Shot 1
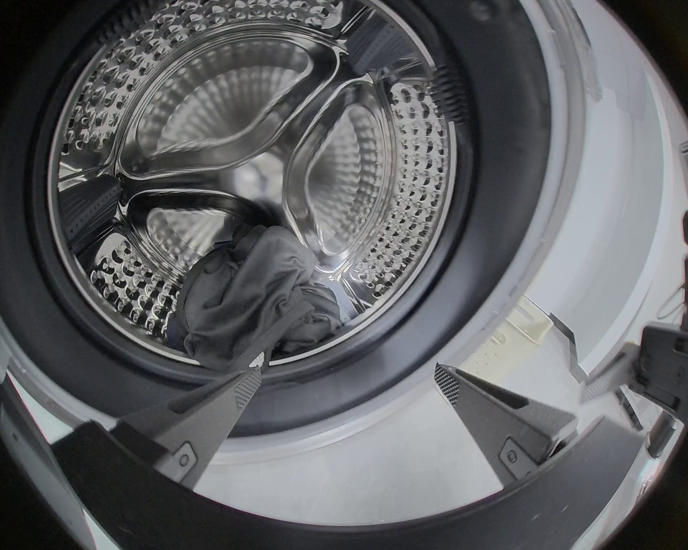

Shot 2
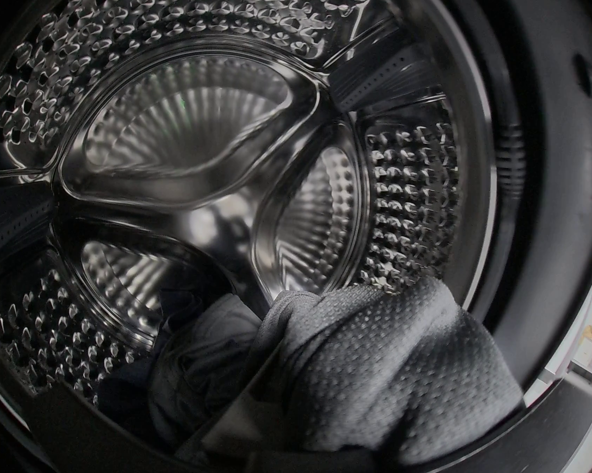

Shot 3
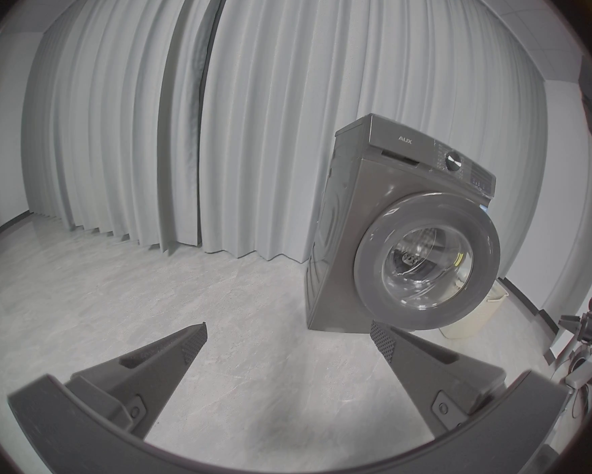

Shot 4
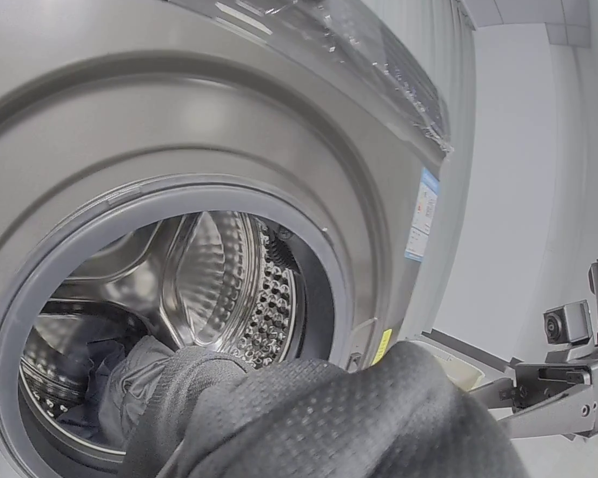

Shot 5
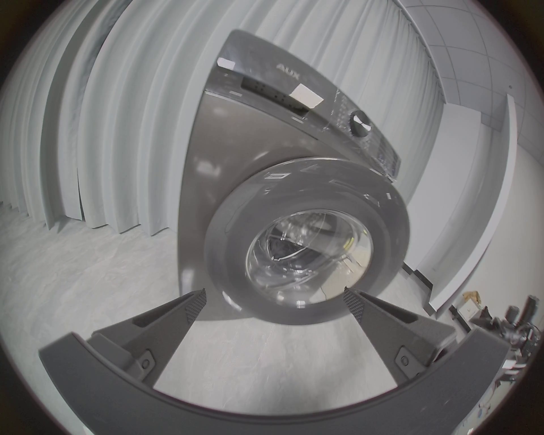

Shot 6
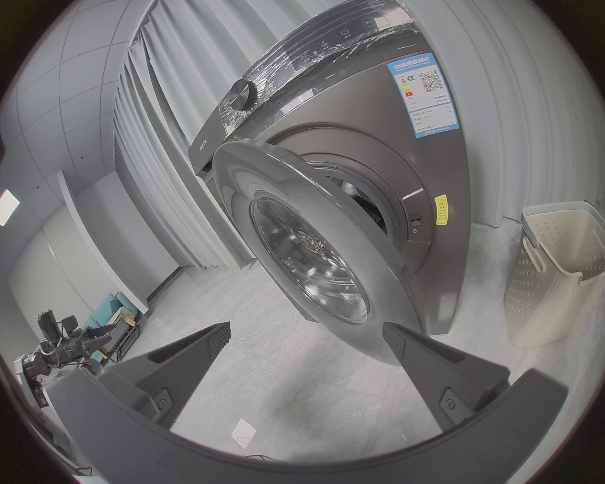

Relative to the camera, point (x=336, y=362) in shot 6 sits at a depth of 52.2 centimeters.
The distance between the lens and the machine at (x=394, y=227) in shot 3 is 46.9 centimeters.
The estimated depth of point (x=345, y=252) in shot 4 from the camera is 27.0 centimeters.
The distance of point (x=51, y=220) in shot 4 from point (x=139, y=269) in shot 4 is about 30.9 centimeters.
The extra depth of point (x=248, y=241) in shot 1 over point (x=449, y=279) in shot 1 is 7.1 centimeters.
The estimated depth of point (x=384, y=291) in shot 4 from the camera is 33.1 centimeters.
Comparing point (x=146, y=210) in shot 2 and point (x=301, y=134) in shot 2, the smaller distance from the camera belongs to point (x=146, y=210) in shot 2.
